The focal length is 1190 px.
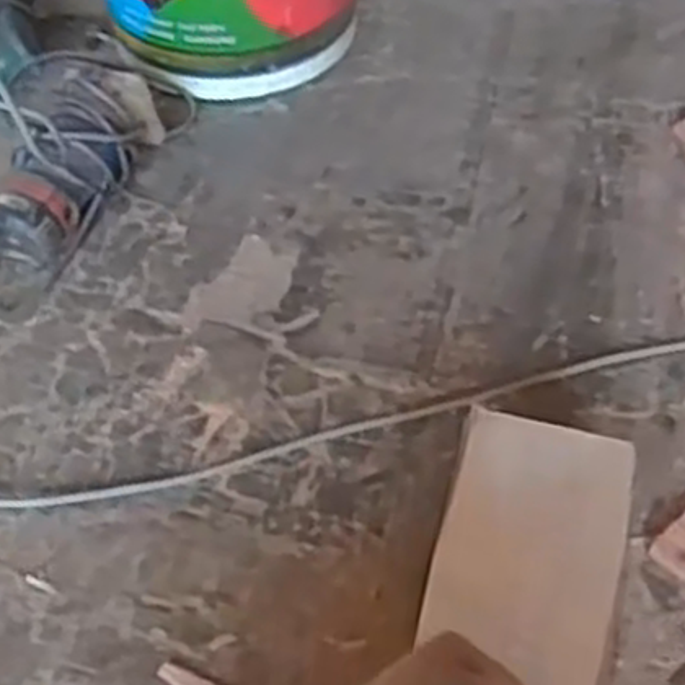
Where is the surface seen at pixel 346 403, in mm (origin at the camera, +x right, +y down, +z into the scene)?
(3, 48, 952)

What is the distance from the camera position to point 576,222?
1.07 m

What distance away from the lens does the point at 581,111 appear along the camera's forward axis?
3.852 ft

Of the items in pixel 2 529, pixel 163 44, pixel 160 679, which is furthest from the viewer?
pixel 163 44

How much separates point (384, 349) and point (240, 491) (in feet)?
0.58

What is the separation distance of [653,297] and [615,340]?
58 millimetres

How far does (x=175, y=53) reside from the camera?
1.18m

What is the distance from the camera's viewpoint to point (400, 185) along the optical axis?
1.11 m

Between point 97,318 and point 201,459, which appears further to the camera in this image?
point 97,318

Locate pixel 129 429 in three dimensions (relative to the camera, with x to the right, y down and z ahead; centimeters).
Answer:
(-17.1, 7.0, 94.8)

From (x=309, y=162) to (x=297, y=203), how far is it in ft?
0.16

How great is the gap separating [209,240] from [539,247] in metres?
0.30

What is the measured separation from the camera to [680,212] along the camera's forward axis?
107.7 centimetres

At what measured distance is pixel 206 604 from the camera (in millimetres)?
836

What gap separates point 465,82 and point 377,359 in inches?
14.81

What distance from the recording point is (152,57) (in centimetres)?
119.7

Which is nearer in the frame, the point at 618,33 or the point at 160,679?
the point at 160,679

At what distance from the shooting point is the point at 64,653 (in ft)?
2.67

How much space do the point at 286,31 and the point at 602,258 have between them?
0.39m

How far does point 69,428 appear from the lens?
0.95 m

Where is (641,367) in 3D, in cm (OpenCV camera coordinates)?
(23.7, 1.9, 96.6)

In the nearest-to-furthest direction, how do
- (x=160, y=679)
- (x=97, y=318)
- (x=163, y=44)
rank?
(x=160, y=679)
(x=97, y=318)
(x=163, y=44)

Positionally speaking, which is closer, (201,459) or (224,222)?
(201,459)
